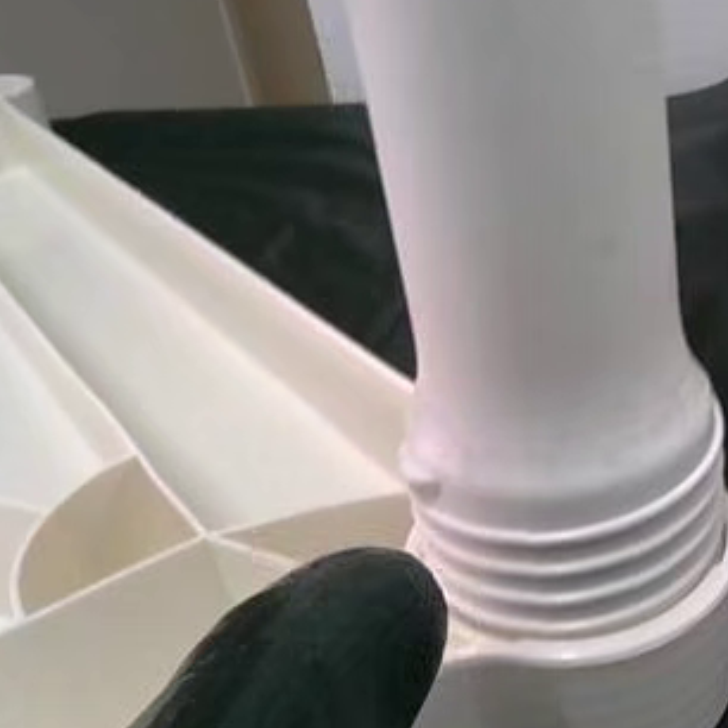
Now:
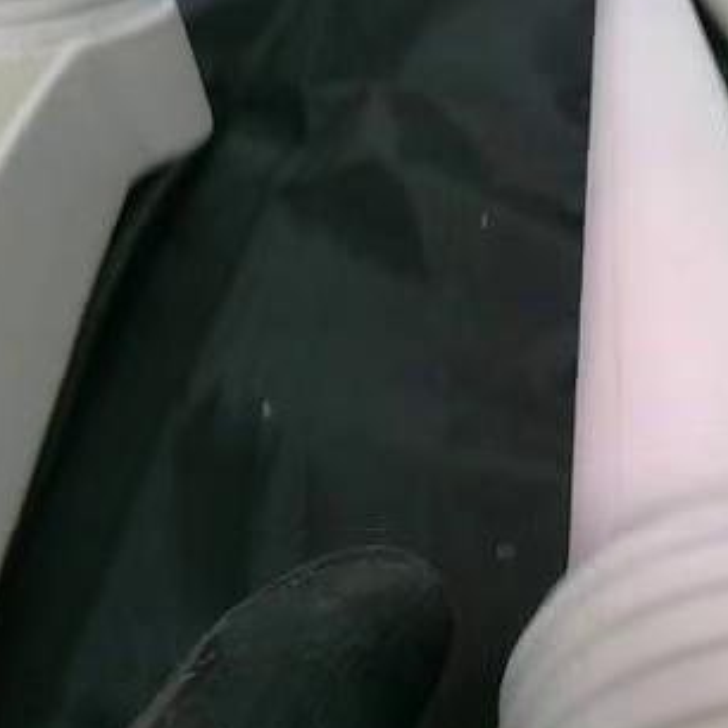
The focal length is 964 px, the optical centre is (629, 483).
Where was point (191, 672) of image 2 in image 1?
on the gripper
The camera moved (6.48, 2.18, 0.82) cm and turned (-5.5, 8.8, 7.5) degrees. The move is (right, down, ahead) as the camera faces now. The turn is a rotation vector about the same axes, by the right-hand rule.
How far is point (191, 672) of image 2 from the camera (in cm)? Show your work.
Same point in image 1: it moves with the camera, so can't triangulate
Estimated depth ≈ 7.0 cm
